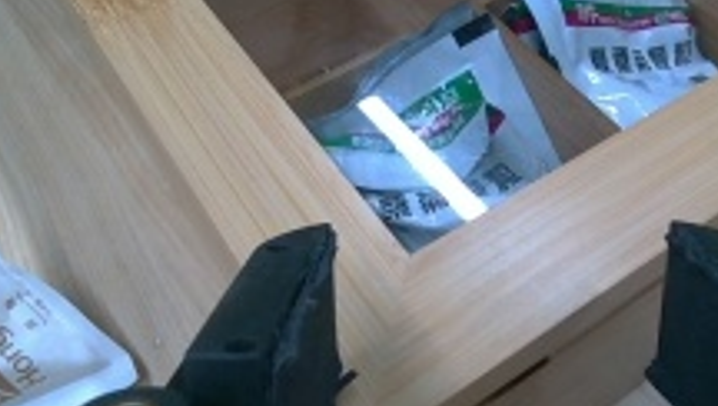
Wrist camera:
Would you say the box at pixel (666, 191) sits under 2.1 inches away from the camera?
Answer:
No.
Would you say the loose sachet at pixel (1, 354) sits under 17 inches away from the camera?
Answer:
Yes.
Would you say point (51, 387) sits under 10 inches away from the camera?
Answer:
Yes.
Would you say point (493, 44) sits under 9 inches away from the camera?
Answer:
Yes.
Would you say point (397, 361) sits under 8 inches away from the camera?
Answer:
Yes.
